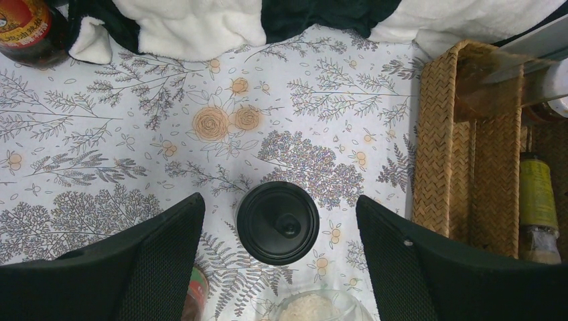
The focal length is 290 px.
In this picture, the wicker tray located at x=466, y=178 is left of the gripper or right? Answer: right
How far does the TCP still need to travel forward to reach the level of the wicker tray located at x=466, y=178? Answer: 139 millimeters
